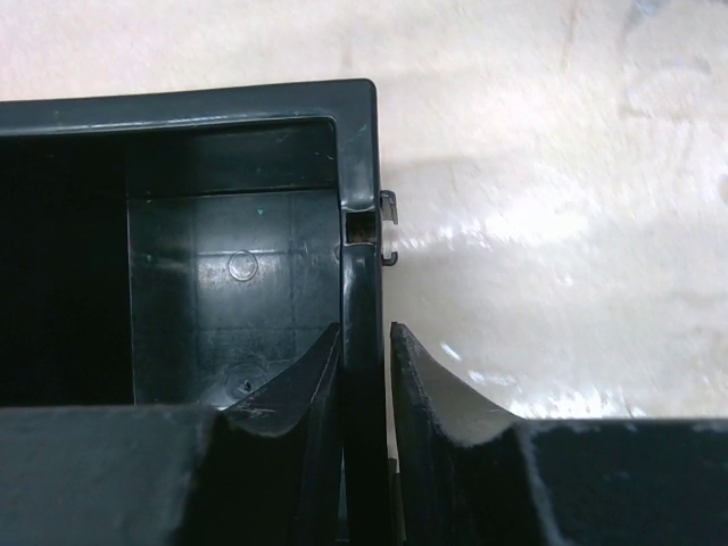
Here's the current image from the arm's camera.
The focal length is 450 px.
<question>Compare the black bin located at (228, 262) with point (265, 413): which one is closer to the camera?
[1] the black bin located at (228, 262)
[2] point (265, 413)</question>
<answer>2</answer>
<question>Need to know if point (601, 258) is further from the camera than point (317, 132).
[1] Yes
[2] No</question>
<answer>1</answer>
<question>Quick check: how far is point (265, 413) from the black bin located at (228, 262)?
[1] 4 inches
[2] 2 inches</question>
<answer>1</answer>
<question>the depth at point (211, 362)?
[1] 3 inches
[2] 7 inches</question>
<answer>2</answer>
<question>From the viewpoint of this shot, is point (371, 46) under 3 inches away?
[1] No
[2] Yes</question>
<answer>1</answer>
